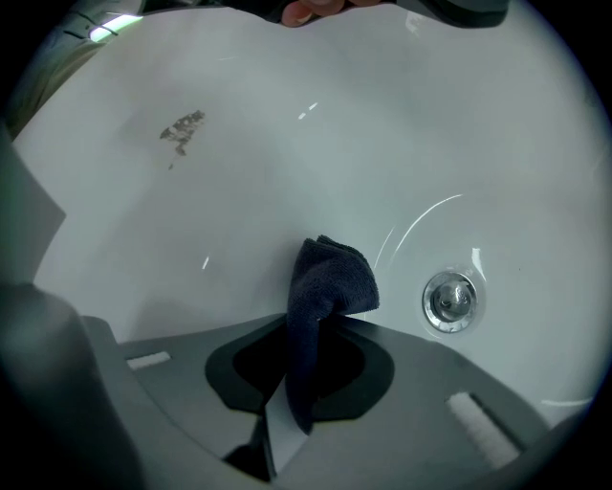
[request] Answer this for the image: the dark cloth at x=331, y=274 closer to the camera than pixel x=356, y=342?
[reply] No.
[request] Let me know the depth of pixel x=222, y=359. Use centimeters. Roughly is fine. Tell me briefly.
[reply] The estimated depth of pixel x=222, y=359 from the camera is 4 centimeters.
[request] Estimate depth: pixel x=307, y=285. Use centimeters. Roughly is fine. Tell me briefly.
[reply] The z-distance from the camera to pixel x=307, y=285 is 9 centimeters.
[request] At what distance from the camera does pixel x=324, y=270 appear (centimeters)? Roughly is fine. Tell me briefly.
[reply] In this image, the depth of pixel x=324, y=270 is roughly 9 centimeters.
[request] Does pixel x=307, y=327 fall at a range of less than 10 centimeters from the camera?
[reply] Yes.
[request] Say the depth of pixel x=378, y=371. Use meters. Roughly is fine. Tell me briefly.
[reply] The depth of pixel x=378, y=371 is 0.04 meters.
